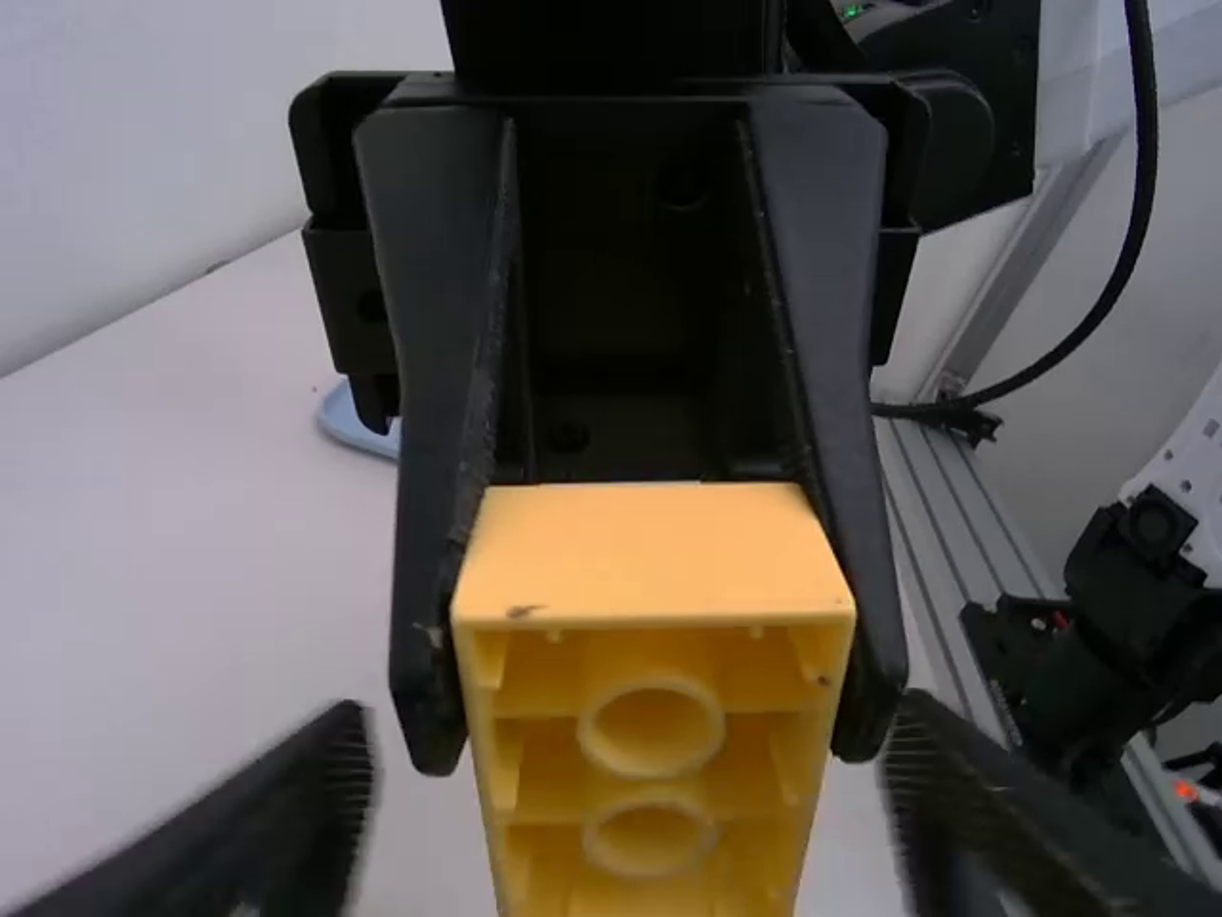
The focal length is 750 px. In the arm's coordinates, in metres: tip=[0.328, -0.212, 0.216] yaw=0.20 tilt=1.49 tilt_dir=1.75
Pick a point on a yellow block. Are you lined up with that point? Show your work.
Yellow block: pixel (653, 554)
Spot straight below the gripper: (631, 736)
Error right in the image ≈ -0.007 m (measured in the arm's xy plane; from this camera angle, the point appears right of the landing spot)
Error up in the image ≈ -0.011 m (measured in the arm's xy plane; from this camera angle, the point appears above the landing spot)
Image right, in the arm's axes = (cos(yaw), sin(yaw)) = (cos(0.20), sin(0.20)) = (0.980, 0.199)
Image up, in the arm's axes = (-sin(yaw), cos(yaw)) = (-0.199, 0.980)
Move = error right · image right + error up · image up = -0.007 · (0.980, 0.199) + (-0.011) · (-0.199, 0.980) = (-0.005, -0.012) m
Goal = tip + move = (0.328, -0.212) + (-0.005, -0.012) = (0.323, -0.224) m
Distance to move = √((-0.005)² + (-0.012)²) = 0.013 m
Lined up (within 0.02 m)? 0.013 < 0.02, so yes
